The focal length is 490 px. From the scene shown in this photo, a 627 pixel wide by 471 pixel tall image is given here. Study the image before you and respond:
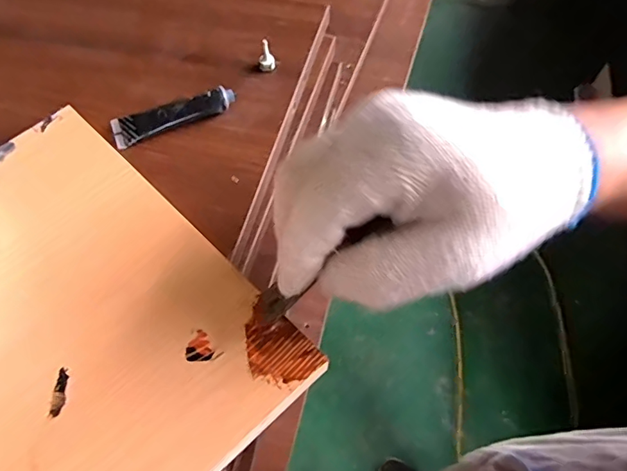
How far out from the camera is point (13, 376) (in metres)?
0.234

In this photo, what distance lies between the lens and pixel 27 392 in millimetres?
231

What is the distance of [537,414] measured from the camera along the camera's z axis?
1456mm

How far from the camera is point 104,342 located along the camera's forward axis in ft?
0.825

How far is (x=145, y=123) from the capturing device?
1.147 feet

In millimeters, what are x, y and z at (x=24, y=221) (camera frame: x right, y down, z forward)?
(-184, -9, 292)

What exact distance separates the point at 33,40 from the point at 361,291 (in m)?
0.387

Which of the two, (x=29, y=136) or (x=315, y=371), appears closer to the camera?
(x=315, y=371)

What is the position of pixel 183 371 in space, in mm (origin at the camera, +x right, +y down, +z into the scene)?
(-68, 71, 246)

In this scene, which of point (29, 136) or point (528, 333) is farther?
point (528, 333)

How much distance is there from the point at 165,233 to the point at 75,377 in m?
0.097

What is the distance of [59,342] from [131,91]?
21.6 centimetres

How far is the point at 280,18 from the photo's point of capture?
1.408 feet

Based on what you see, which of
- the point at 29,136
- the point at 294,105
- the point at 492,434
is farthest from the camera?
the point at 492,434

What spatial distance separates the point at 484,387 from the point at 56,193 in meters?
1.468

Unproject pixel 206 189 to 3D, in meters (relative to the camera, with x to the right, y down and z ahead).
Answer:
(-0.075, -0.031, 0.333)

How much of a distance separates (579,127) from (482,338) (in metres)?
1.413

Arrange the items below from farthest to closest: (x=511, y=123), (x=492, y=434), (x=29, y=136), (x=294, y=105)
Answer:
(x=492, y=434) > (x=294, y=105) > (x=29, y=136) > (x=511, y=123)

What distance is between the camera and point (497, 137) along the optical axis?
0.244 m

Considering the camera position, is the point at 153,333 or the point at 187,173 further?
the point at 187,173

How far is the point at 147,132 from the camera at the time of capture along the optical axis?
348 millimetres

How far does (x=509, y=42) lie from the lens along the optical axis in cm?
207.8

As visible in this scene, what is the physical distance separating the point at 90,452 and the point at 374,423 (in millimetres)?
1350
